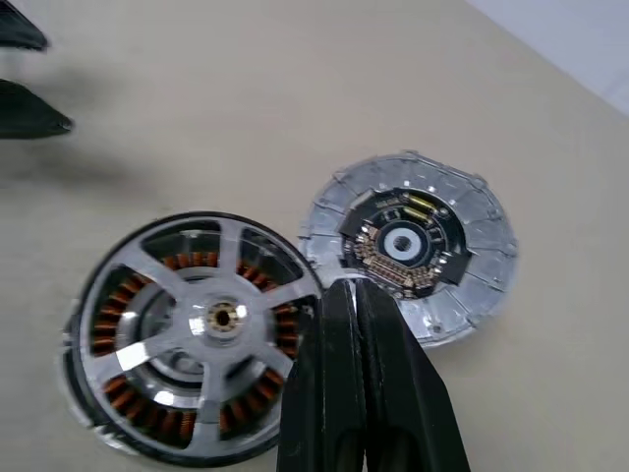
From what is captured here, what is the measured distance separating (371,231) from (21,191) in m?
0.15

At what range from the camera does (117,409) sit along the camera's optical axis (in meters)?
0.11

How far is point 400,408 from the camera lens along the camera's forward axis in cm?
6.1

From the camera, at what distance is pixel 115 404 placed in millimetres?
108

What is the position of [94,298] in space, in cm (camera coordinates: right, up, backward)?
(-6.5, -1.9, -11.7)

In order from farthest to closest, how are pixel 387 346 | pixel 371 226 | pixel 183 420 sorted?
pixel 371 226, pixel 183 420, pixel 387 346

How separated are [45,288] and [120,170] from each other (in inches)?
2.65

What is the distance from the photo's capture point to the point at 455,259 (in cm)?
14.8

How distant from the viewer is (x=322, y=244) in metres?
0.15

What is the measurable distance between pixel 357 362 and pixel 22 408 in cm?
11.1

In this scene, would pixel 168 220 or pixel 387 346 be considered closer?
pixel 387 346

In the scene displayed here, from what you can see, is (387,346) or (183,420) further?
(183,420)

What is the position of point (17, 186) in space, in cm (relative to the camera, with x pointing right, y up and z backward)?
(-12.6, 2.1, -16.5)

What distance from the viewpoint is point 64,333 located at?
0.412 feet

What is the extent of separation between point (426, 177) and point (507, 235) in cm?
3.9

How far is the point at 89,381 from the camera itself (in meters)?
0.11

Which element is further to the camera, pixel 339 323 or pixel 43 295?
pixel 43 295

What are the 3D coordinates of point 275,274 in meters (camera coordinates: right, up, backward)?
(-0.010, -0.012, -0.121)

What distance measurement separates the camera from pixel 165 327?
4.71 inches

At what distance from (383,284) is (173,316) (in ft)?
0.24

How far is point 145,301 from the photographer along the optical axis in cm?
12.0

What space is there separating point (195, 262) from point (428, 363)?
8.2 centimetres

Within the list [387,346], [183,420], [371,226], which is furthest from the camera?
[371,226]
